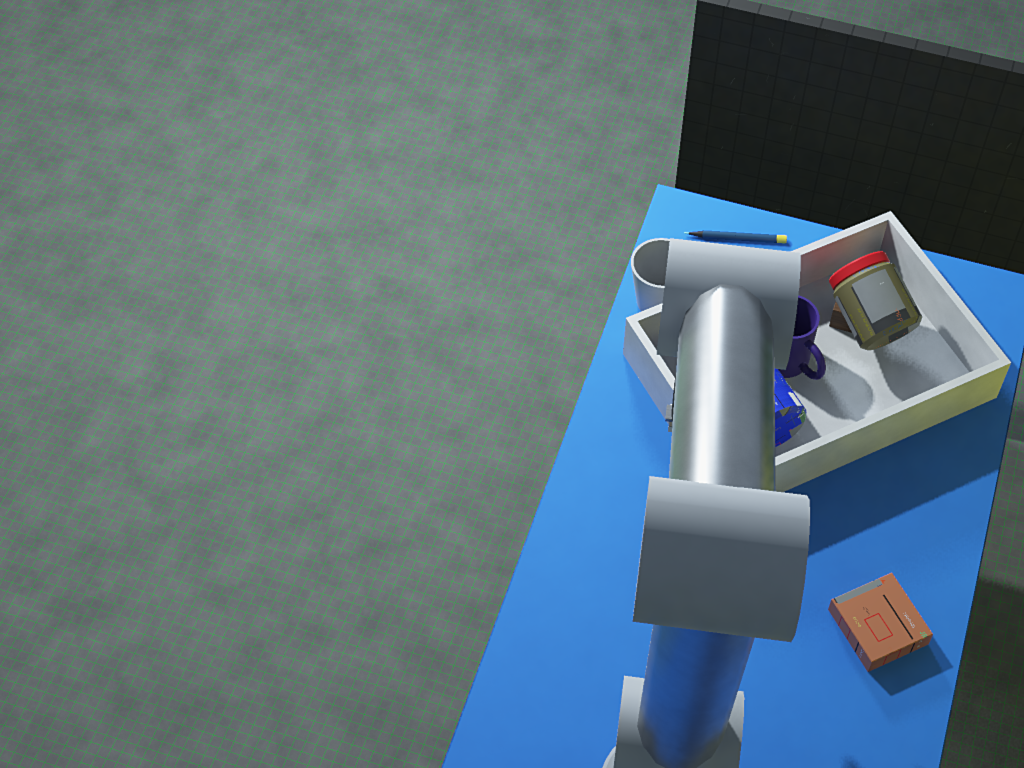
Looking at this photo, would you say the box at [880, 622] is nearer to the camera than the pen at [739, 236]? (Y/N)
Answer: Y
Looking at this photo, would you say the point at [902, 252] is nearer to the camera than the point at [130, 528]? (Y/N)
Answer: Y
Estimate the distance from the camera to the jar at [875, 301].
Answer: 6.8 ft
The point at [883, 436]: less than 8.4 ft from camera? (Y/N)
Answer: Y
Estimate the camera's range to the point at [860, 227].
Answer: 7.1 ft
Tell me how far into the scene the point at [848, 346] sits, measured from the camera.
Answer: 7.1 ft
